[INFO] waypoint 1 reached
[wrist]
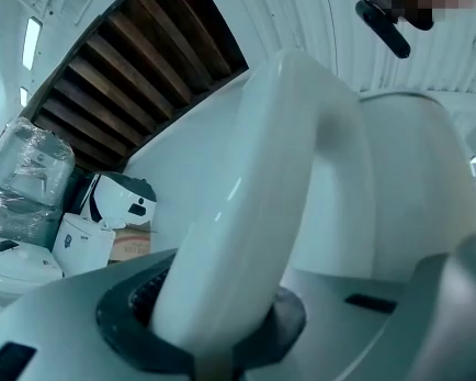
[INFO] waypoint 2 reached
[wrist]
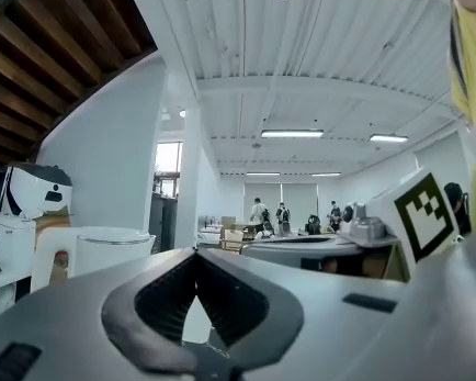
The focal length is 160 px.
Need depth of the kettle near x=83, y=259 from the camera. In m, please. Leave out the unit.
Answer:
0.17
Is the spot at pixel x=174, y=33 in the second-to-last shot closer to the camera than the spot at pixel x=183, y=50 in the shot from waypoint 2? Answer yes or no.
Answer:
yes
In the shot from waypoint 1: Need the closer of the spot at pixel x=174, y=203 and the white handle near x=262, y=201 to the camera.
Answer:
white handle near x=262, y=201
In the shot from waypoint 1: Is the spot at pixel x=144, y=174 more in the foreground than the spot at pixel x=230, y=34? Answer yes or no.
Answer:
no
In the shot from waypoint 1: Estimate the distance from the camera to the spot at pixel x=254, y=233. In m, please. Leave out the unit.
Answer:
0.07
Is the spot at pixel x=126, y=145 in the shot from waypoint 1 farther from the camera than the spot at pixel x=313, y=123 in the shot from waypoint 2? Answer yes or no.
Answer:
no
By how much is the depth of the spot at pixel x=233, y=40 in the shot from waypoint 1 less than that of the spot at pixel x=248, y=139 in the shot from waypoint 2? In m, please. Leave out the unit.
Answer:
2.42
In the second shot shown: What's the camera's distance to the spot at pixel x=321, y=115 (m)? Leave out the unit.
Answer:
2.99
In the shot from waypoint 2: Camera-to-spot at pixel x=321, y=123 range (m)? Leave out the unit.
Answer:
3.27
